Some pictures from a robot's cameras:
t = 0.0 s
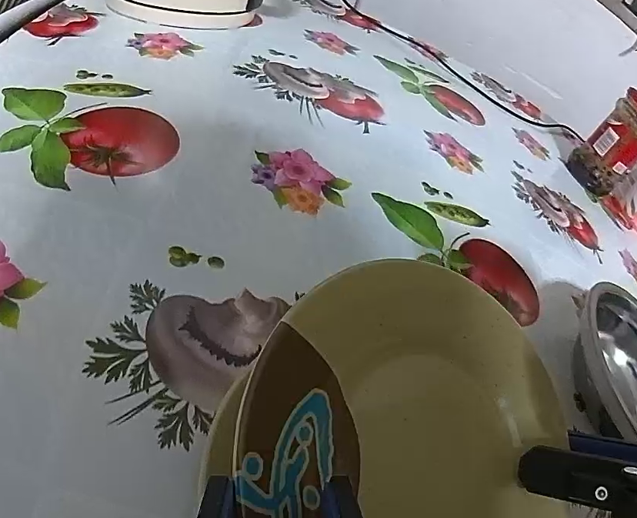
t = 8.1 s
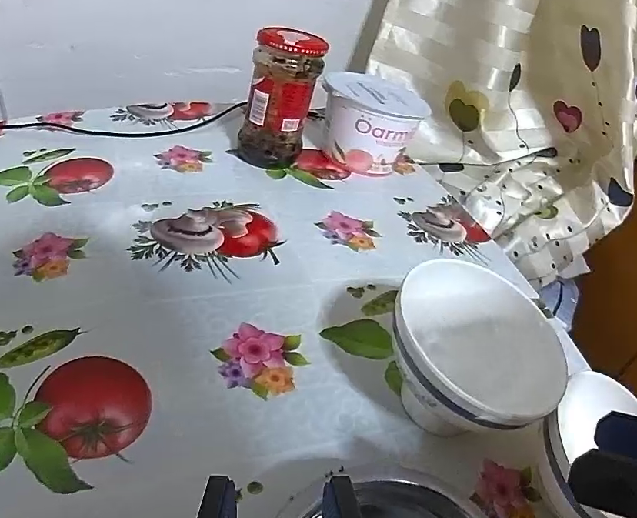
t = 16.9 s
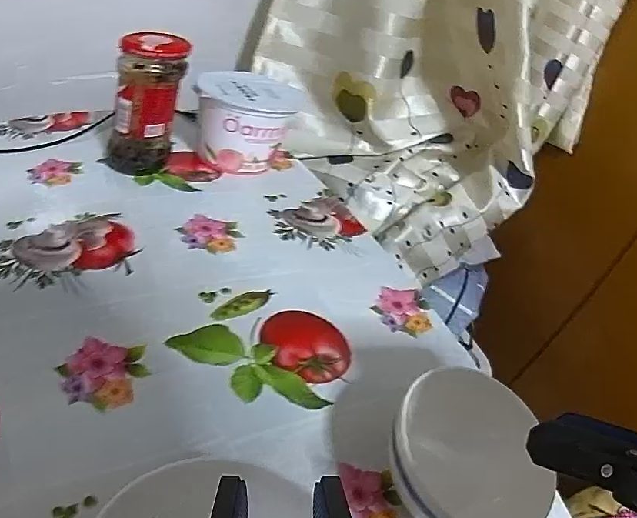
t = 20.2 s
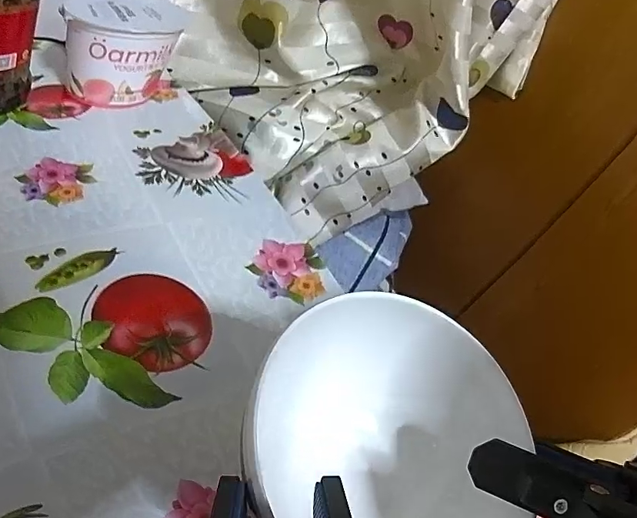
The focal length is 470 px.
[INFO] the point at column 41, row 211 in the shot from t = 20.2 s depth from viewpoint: 270 millimetres
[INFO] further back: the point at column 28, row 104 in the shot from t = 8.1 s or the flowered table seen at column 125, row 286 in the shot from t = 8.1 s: The point at column 28, row 104 in the shot from t = 8.1 s
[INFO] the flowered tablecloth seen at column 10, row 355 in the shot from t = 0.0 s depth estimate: 151 millimetres
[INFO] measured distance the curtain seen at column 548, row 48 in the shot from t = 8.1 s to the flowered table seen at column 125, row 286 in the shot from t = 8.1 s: 668 millimetres
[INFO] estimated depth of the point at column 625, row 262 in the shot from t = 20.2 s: 725 millimetres
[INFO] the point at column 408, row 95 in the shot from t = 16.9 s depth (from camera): 648 millimetres
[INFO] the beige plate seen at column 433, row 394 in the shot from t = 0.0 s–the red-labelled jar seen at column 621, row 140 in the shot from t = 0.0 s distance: 453 millimetres
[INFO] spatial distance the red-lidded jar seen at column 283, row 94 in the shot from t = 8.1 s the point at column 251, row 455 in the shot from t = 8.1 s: 319 millimetres
